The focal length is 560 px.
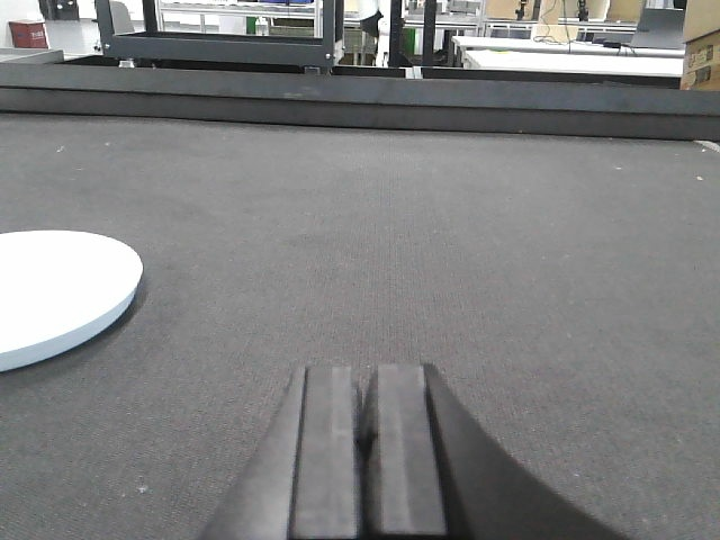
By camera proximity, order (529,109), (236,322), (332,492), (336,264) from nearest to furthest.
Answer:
(332,492) < (236,322) < (336,264) < (529,109)

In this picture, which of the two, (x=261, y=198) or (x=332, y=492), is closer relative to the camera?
(x=332, y=492)

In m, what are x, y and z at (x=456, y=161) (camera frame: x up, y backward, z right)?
(0.130, -0.803, 0.141)

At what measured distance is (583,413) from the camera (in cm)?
33.2

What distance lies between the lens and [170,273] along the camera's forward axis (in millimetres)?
475

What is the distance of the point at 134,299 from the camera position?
17.13 inches

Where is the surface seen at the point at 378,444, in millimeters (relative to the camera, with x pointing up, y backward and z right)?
(-31, -90, 3)

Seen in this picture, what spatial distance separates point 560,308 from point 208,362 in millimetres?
271

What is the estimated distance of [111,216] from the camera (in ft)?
1.90

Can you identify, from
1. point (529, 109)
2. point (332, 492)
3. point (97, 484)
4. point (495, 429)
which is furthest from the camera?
point (529, 109)

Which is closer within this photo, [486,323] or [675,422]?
[675,422]

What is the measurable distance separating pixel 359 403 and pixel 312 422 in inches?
0.43

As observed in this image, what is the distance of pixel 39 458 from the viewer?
289 mm

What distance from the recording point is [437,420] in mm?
94

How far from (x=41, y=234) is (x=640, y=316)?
50.0cm

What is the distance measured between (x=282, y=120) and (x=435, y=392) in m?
0.90

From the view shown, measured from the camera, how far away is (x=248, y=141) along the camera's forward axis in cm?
86.1

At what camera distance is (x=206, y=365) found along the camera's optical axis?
0.36 m

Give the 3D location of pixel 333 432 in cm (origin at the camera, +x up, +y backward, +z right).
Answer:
(-3.0, -9.1, -0.4)

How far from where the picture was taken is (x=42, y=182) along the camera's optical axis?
2.159 ft

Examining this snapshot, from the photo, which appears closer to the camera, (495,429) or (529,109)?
(495,429)

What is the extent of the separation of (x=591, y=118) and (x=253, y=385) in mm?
805

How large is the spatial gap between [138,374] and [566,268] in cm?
36.7
